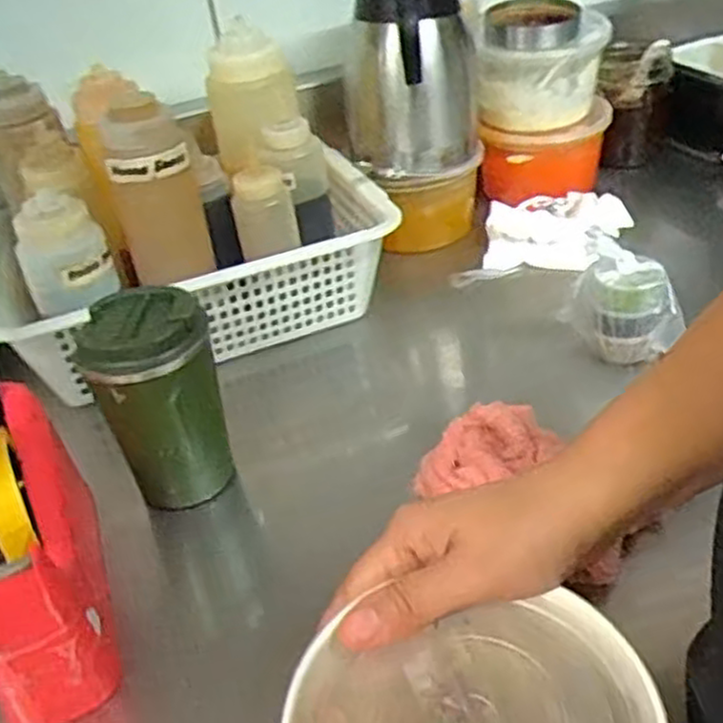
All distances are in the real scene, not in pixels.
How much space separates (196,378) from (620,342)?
1.082 feet

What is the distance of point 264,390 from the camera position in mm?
690

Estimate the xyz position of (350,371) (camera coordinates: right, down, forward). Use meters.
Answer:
(-0.010, 0.009, 0.708)

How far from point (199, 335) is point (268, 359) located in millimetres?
215

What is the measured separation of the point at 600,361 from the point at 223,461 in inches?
12.73

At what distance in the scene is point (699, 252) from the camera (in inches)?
34.58

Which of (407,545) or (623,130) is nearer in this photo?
(407,545)

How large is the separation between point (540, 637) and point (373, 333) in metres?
0.425

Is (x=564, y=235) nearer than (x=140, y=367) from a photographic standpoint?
No

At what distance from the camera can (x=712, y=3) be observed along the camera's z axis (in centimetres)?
100.2

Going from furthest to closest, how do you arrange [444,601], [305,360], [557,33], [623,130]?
[623,130]
[557,33]
[305,360]
[444,601]

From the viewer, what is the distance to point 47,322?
1.849ft

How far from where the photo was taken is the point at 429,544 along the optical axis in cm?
32.5

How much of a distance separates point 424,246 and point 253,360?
0.769 ft

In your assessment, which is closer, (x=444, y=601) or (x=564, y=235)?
(x=444, y=601)

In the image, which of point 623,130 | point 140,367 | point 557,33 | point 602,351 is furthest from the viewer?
point 623,130

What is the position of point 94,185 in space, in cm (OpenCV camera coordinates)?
(-22.5, -14.9, 64.4)

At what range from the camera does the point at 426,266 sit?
81.6cm

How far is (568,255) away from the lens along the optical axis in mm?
753

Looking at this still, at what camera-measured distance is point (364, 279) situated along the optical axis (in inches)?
26.61

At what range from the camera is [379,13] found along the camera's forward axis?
723 mm

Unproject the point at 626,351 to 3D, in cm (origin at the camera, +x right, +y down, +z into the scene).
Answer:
(20.9, -0.8, 60.3)

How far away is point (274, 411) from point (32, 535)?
0.994 feet
